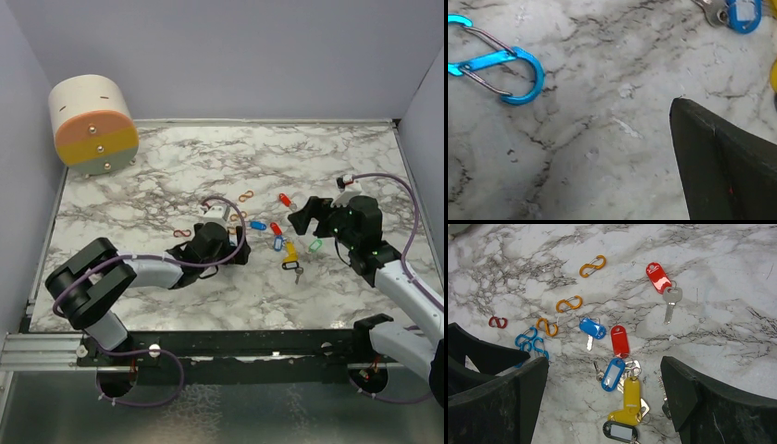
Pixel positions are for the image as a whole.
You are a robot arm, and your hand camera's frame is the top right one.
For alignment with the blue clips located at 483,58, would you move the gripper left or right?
left

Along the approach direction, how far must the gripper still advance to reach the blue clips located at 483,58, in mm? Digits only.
19

